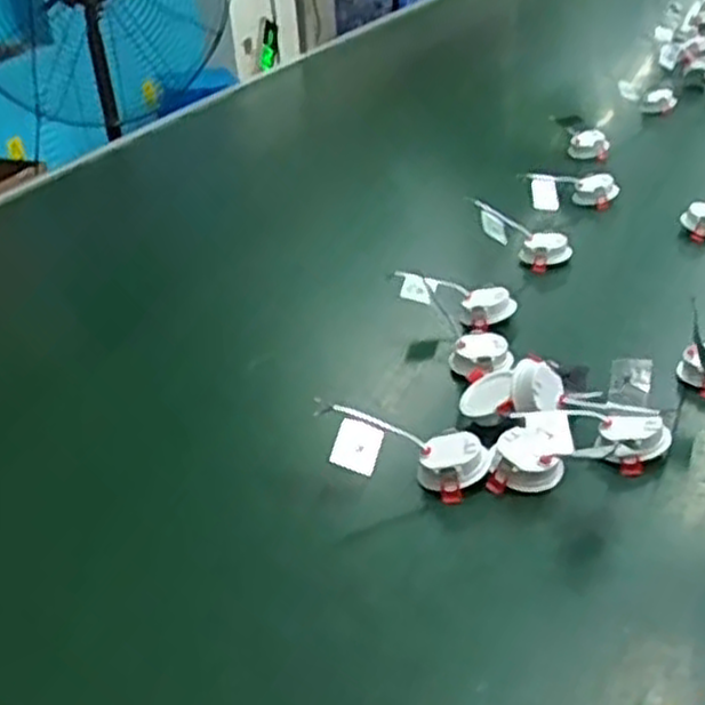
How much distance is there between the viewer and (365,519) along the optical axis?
83.1cm

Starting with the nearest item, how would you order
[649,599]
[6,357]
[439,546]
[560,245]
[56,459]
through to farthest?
[649,599], [439,546], [56,459], [6,357], [560,245]

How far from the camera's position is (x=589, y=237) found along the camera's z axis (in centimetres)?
134.1

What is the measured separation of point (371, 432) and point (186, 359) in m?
0.327

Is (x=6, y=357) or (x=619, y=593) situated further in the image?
(x=6, y=357)

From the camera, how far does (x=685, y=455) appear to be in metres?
0.877

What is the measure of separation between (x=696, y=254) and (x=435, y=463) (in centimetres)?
67.8

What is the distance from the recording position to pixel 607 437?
2.856 ft

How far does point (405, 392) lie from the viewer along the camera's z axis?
101.0 cm

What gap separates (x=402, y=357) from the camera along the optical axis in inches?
46.10

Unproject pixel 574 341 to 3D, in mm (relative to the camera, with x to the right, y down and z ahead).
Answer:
(318, -16, 1271)

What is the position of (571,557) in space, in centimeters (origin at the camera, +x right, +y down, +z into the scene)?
(18.9, 17.6, 75.3)

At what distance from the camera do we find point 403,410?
961 mm

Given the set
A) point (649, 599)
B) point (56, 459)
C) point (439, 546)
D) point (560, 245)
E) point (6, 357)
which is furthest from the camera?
point (560, 245)

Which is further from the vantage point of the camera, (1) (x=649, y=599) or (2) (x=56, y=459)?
(2) (x=56, y=459)

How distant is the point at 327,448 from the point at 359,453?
0.031m

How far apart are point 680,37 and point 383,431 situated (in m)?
2.161

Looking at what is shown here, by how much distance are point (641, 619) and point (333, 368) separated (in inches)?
24.85

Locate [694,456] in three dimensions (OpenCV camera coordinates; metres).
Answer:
(0.336, 0.102, 0.860)

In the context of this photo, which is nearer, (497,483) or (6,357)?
(497,483)

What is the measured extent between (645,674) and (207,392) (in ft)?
1.962

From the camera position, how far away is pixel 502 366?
1020 mm

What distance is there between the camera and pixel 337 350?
1.237 m
